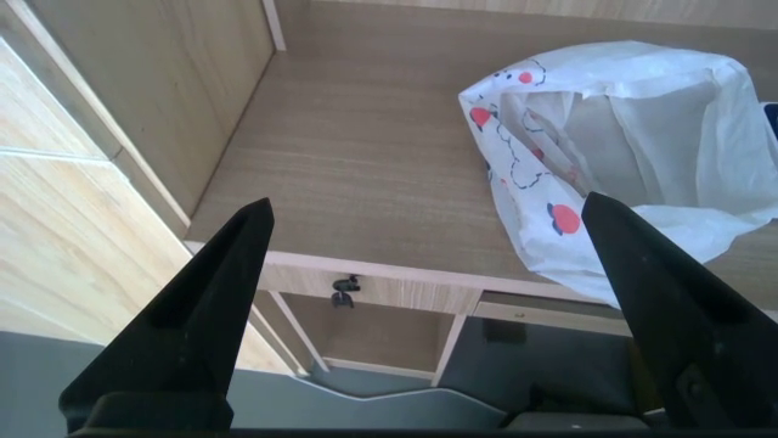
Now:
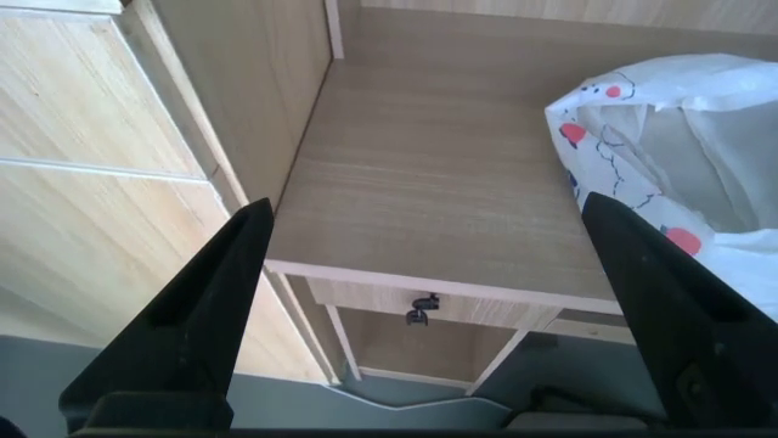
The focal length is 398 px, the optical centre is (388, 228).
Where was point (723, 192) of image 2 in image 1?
[640, 176]
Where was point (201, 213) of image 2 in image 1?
[115, 195]
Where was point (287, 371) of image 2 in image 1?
[253, 362]
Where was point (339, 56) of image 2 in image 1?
[281, 48]
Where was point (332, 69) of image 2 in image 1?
[274, 61]
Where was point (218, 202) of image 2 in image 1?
[126, 183]
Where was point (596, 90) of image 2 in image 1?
[508, 76]
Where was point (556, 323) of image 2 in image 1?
[481, 305]
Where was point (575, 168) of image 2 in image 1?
[485, 151]
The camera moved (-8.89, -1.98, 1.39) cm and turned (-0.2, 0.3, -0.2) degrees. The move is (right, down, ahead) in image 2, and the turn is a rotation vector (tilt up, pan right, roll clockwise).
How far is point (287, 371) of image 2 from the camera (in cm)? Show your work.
Match in image 1: (253, 362)
Lens distortion: small
Without the rotation = (253, 362) rotated by (0.2, -0.3, 0.2) degrees = (250, 360)
Disparity in x = 250 - 287 = -37 px
Pixels from centre = 250 - 388 = -138 px
Depth = (focal length · move right - pixels from centre · move ahead) / disparity = (398 · (-8.89) - (-138) · 1.39) / (-37) = (-3538.22 - (-191.82)) / (-37) = -3346.4 / (-37) = 90.4 cm
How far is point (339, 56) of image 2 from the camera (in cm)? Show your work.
Match in image 1: (281, 48)
Lens distortion: small
Without the rotation = (281, 48) rotated by (0.2, -0.3, 0.2) degrees = (279, 46)
Disparity in x = 279 - 339 = -60 px
Pixels from centre = 279 - 388 = -109 px
Depth = (focal length · move right - pixels from centre · move ahead) / disparity = (398 · (-8.89) - (-109) · 1.39) / (-60) = (-3538.22 - (-151.51)) / (-60) = -3386.71 / (-60) = 56.4 cm
